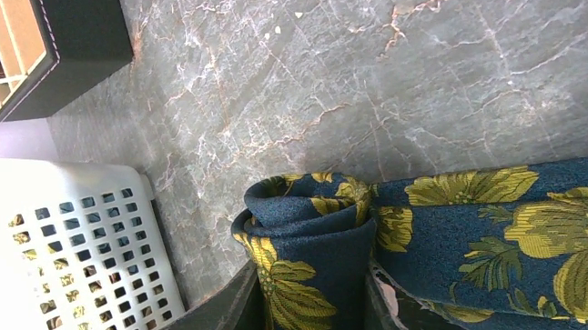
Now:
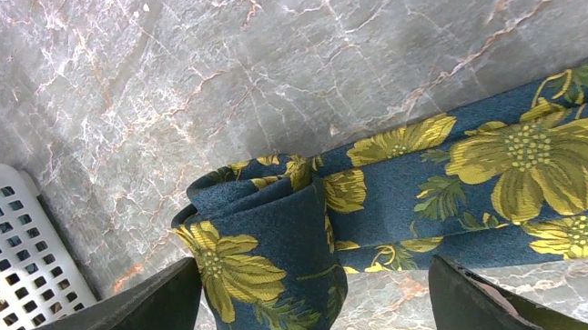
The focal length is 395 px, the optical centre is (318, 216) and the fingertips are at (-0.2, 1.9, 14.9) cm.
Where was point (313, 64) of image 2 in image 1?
[459, 108]
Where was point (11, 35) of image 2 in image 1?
[155, 50]
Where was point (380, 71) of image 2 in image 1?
[553, 127]
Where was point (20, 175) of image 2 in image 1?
[141, 179]
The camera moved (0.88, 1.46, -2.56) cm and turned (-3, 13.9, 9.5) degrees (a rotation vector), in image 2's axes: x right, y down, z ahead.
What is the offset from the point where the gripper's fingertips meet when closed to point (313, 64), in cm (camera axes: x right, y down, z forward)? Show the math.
In image 1: (459, 108)
Lens distortion: small
Corrected for the turn = (459, 108) rotated by (3, -13.9, -9.5) degrees = (339, 78)
Disparity in x = 339 - 313 = 26 px
Pixels from centre = 339 - 318 = 21 px
Depth = (focal length * move right - pixels from centre * move ahead) / disparity = (395 * 0.88 - 21 * (-2.56)) / 26 = (347.6 - (-53.76)) / 26 = 401.36 / 26 = 15.4 cm
Right of the camera = (x - centre x) * depth / focal length = (313 - 318) * 15.4 / 395 = -0.2 cm
Down from the camera = (y - centre y) * depth / focal length = (64 - 216) * 15.4 / 395 = -5.9 cm
From the fingertips = (right, down, depth) - fingertips = (-0.2, -5.9, 15.4) - (-0.2, 1.9, 14.9) = (0.0, -7.8, 0.5) cm
Between the fingers? no
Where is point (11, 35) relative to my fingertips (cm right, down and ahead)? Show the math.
In image 1: (155, 50)
Lens distortion: small
Corrected for the turn = (155, 50) rotated by (3, -13.9, -9.5) degrees = (-12, 40)
Disparity in x = -12 - 11 = -23 px
Pixels from centre = -12 - 318 = -330 px
Depth = (focal length * move right - pixels from centre * move ahead) / disparity = (395 * 0.88 - (-330) * (-2.56)) / (-23) = (347.6 - 844.8) / (-23) = -497.2 / (-23) = 21.6 cm
Right of the camera ≈ -17.0 cm
Down from the camera ≈ -10.1 cm
From the fingertips = (right, down, depth) - fingertips = (-17.0, -10.1, 21.6) - (-0.2, 1.9, 14.9) = (-16.8, -12.0, 6.7) cm
Between the fingers? no
